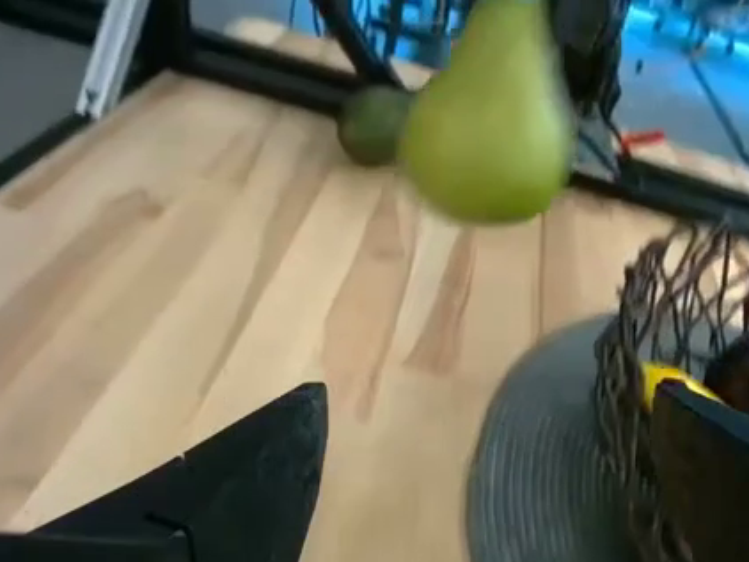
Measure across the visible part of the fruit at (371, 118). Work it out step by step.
Real size ≈ 6.6 cm
Opposite edges: (359, 163), (381, 87)
Size in pixels = √((381 - 359)² + (163 - 87)²) = 79 px
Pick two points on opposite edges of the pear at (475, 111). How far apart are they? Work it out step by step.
Real size ≈ 6.6 cm
Opposite edges: (410, 111), (570, 111)
Size in pixels = 570 - 410 = 160 px
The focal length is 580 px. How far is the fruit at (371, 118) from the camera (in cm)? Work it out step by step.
Distance = focal length · real size / size in pixels = 580 · 6.6 / 79 = 48.5 cm
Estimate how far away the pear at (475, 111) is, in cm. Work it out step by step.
Distance = focal length · real size / size in pixels = 580 · 6.6 / 160 = 23.9 cm
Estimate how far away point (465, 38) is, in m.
0.23
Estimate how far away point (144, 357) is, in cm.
31.3
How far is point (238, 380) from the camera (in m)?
0.32
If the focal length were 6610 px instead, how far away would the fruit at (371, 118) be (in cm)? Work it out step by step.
Distance = focal length · real size / size in pixels = 6610 · 6.6 / 79 = 552.2 cm
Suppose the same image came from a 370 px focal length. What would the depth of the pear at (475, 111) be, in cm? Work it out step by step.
Distance = focal length · real size / size in pixels = 370 · 6.6 / 160 = 15.3 cm
